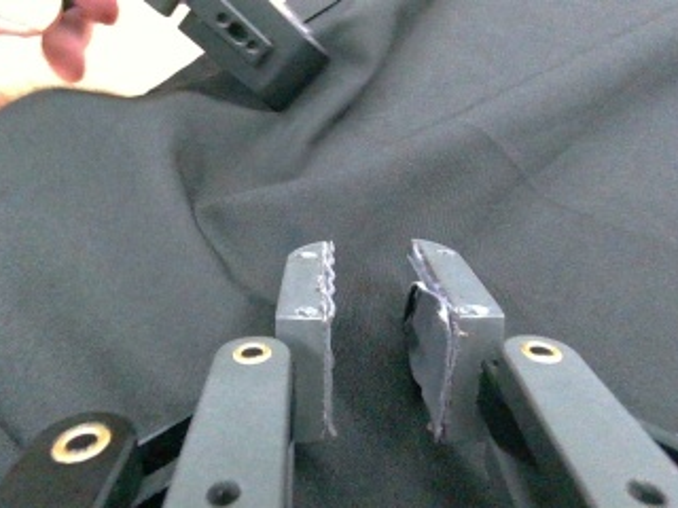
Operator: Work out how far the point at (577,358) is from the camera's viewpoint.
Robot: 6.9 cm
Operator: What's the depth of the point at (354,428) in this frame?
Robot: 9.5 cm
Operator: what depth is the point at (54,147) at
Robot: 16.3 cm
